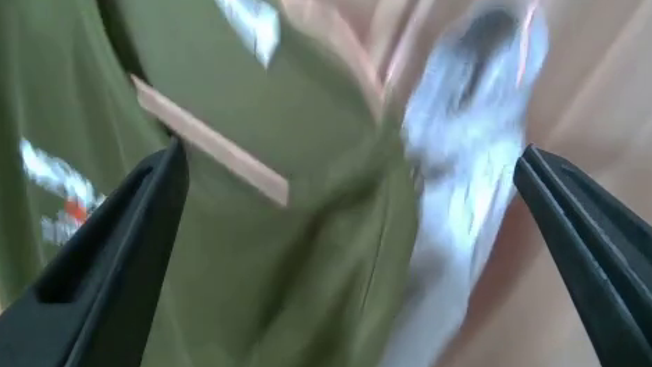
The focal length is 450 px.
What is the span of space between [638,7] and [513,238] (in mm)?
340

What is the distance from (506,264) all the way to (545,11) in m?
0.370

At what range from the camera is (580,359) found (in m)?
0.679

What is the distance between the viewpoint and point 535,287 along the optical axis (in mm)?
686

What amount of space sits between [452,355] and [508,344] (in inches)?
5.04

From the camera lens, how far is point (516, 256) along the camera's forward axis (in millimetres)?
688

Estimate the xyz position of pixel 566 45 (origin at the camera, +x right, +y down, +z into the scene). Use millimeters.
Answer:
(285, -164, 537)

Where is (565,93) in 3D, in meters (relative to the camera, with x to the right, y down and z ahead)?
(0.295, -0.111, 0.560)

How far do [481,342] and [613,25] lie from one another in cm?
53.6

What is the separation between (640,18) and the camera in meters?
0.485

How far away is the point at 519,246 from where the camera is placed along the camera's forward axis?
2.228 ft

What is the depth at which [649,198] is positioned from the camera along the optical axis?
0.546 metres

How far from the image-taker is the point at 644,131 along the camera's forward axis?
52.3cm

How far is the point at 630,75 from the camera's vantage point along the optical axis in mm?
511

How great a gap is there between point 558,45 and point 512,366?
524mm

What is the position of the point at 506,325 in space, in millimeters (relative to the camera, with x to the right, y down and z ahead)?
(296, 232, 744)

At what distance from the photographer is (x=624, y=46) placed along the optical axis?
50.3 cm
